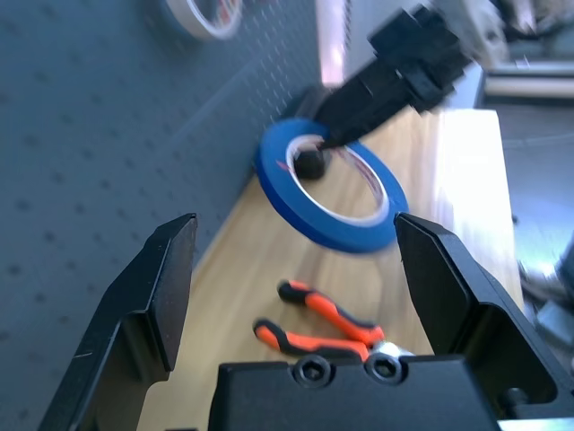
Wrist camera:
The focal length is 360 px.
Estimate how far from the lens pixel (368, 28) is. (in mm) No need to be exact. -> 826 millimeters
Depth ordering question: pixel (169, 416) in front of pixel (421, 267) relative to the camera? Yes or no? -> no
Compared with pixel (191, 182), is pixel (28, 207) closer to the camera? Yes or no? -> yes
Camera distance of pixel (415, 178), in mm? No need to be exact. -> 439 millimeters
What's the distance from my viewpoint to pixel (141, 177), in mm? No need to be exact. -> 266 millimeters
